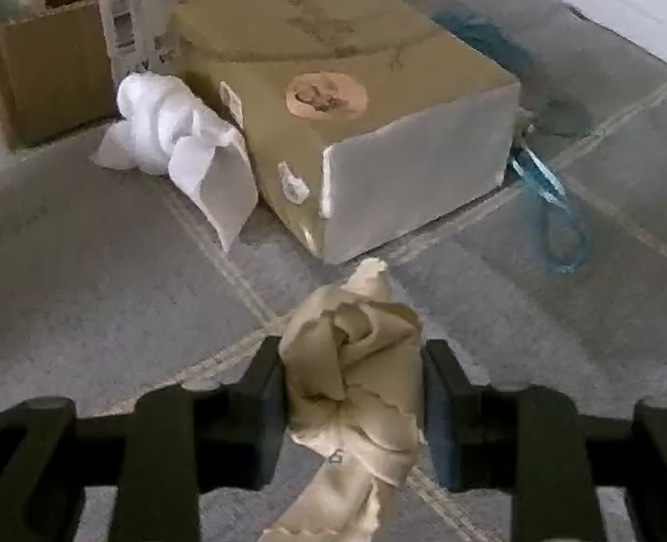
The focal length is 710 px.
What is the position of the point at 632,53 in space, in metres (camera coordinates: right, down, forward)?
(0.187, -0.132, 0.395)

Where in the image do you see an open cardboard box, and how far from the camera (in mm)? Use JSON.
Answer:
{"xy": [53, 45], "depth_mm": 284}

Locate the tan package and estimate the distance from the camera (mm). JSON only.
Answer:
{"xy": [348, 101], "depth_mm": 244}

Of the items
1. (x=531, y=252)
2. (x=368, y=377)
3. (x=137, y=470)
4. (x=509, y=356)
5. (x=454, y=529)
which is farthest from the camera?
(x=531, y=252)

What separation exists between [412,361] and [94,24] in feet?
0.762

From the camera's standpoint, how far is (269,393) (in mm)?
117

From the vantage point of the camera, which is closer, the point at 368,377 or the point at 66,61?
the point at 368,377

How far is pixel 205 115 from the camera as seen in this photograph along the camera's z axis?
10.71 inches

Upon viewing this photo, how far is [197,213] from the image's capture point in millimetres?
292

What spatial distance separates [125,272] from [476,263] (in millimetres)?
138

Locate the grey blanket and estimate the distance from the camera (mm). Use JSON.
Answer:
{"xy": [63, 270], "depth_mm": 267}

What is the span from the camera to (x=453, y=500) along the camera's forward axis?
0.209 meters

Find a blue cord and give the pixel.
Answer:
(555, 214)

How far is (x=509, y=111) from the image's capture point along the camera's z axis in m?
0.272

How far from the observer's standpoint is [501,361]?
0.802 feet

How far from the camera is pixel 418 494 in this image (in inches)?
8.29

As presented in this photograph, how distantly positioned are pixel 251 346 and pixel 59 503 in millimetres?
166

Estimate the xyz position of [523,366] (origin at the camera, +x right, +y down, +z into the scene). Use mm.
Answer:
(67, 35, 242)

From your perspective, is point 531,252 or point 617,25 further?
point 617,25

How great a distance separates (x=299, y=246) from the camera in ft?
0.911

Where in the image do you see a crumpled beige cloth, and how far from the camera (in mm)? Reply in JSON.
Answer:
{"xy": [352, 375], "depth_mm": 137}

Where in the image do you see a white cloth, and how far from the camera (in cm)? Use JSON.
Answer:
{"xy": [176, 140], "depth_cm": 27.2}

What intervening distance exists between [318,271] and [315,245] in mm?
12
